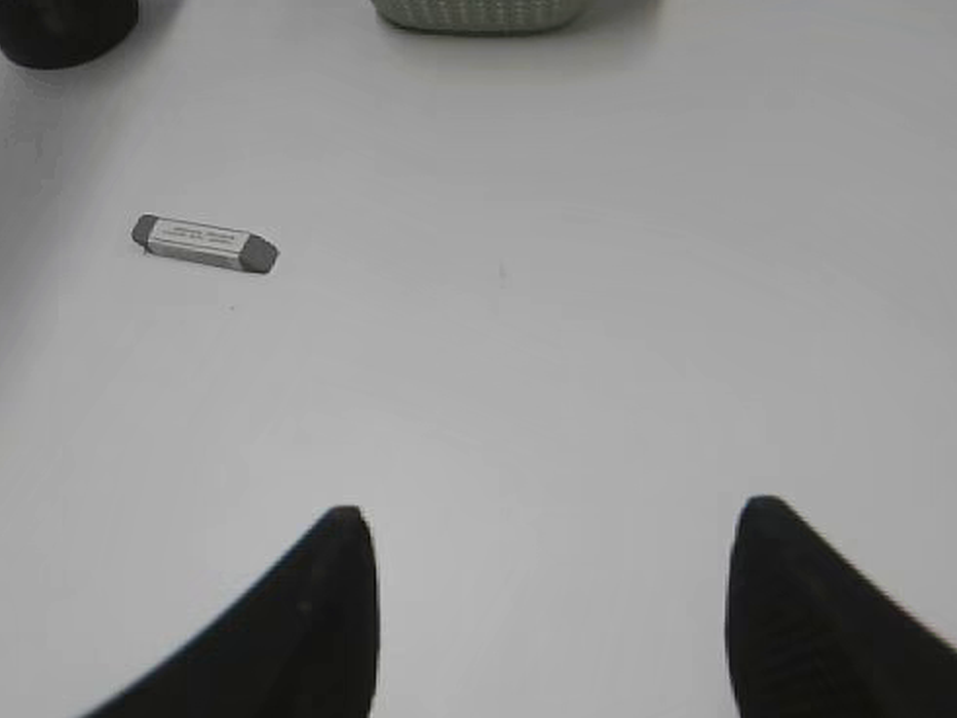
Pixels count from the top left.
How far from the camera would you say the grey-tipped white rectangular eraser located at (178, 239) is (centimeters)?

44.3

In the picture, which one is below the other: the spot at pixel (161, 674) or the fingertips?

the spot at pixel (161, 674)

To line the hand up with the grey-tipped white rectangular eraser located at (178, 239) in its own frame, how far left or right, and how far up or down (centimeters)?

left 16.8, down 5.2

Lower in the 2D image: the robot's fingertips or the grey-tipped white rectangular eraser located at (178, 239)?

the robot's fingertips

